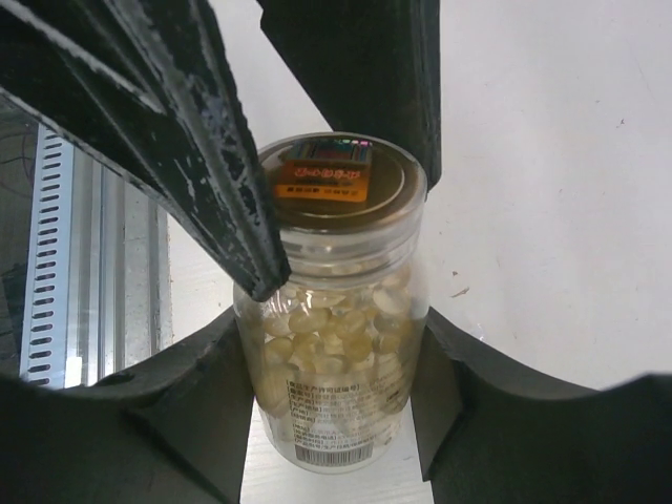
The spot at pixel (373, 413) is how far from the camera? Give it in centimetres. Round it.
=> 11
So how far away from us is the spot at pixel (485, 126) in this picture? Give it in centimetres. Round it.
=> 36
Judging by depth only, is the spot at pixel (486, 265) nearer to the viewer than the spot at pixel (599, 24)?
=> yes
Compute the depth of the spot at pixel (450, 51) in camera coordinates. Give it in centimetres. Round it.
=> 39
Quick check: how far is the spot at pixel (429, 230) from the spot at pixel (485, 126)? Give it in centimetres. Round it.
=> 11
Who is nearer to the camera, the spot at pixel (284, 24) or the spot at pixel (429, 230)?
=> spot at pixel (284, 24)
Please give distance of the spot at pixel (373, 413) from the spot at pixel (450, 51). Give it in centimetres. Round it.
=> 38
